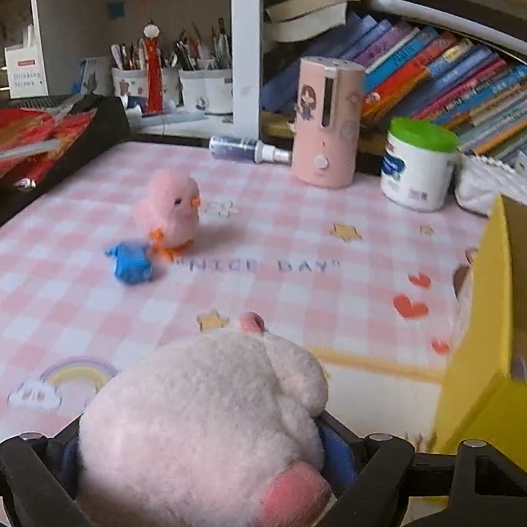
In a mirrored, selfie-style preview of this shot, which way from the pink plush toy located at 202,426 is the green-lidded white jar located at 419,163: left or right?

left

Sweeping upward from the bottom border of the picture, would the blue toy located at 130,267 be reached after the pink plush toy located at 202,426?

yes

From the camera's viewpoint, on which side of the pink chick toy located at 170,209 is the pink dispenser located at 327,122 not located: right or left?

left

If this were one lens of a stereo pair, which would show the larger disparity between left and right images: the blue toy located at 130,267 or the spray bottle located at 249,148?

the blue toy

If each had a box made to fit it snugly and you swapped their boxes, which would not fit in its new box, the blue toy located at 130,267 or the green-lidded white jar located at 419,163?

the green-lidded white jar

To stop the pink plush toy located at 202,426 from being pushed sideways into the green-lidded white jar located at 419,163, which side of the pink plush toy located at 202,426 should a stopper go on, right or left, as the camera sees it?

right

